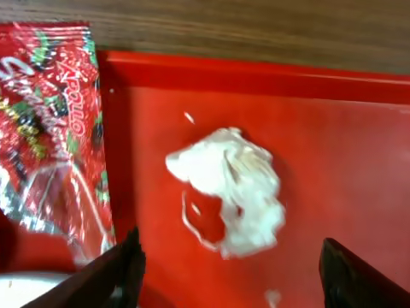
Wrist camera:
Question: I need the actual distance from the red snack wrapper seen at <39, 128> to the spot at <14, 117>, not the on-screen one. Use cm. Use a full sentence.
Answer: Measured in 3D, the distance from the red snack wrapper seen at <39, 128> to the spot at <14, 117> is 1.1 centimetres.

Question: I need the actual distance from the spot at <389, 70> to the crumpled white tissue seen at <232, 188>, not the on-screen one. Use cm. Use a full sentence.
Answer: Measured in 3D, the distance from the spot at <389, 70> to the crumpled white tissue seen at <232, 188> is 12.6 centimetres.

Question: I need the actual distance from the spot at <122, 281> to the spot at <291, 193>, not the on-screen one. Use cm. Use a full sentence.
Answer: Measured in 3D, the distance from the spot at <122, 281> to the spot at <291, 193> is 11.9 centimetres.

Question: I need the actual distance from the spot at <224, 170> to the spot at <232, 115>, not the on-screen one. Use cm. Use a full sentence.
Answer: Measured in 3D, the distance from the spot at <224, 170> to the spot at <232, 115> is 3.5 centimetres.

